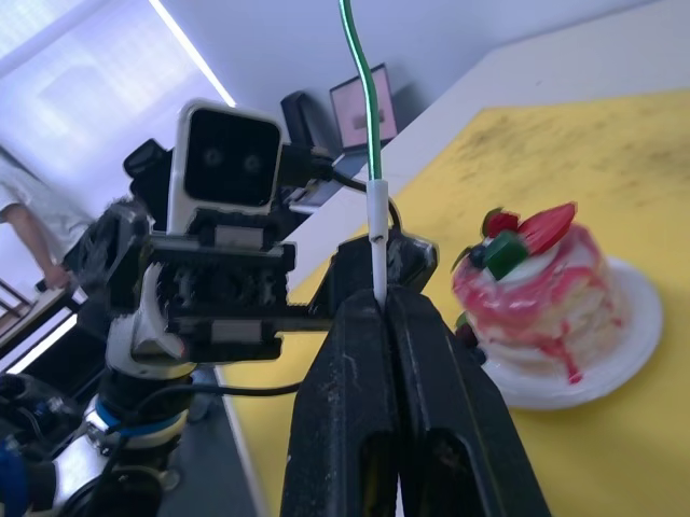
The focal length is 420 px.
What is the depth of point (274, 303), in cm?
16.5
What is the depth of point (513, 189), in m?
0.42
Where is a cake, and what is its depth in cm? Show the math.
Pixel: (535, 288)
Endpoints: (492, 211), (583, 374)
Apparent size = sqrt((583 - 492)^2 + (374 - 211)^2) = 187 px
Real size: about 10.4 cm
Distance = focal length * real size / apparent size = 420 * 10.4 / 187 = 23.4 cm
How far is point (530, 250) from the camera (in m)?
0.22
